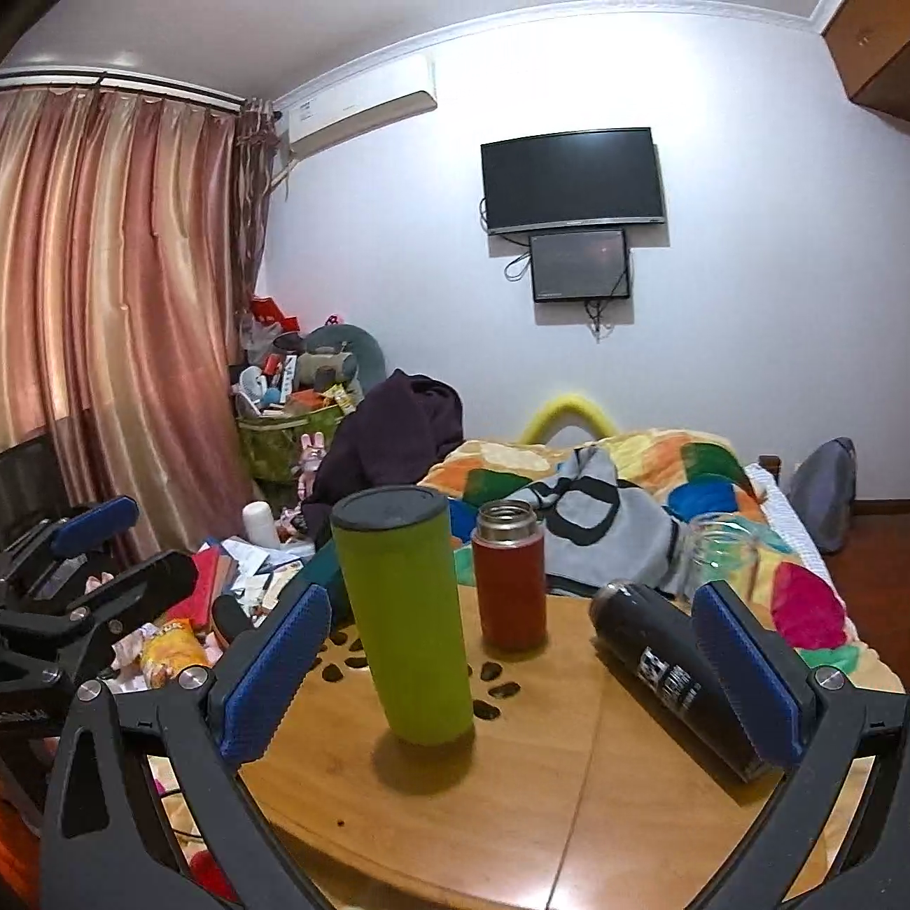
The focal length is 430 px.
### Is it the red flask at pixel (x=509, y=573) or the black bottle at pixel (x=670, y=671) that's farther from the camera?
The red flask is deeper.

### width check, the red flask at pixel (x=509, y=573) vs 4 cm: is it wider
Yep.

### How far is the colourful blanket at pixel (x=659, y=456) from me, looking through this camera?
Around 100.7 cm.

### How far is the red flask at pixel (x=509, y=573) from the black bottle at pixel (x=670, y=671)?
Best guess: 15.0 cm.

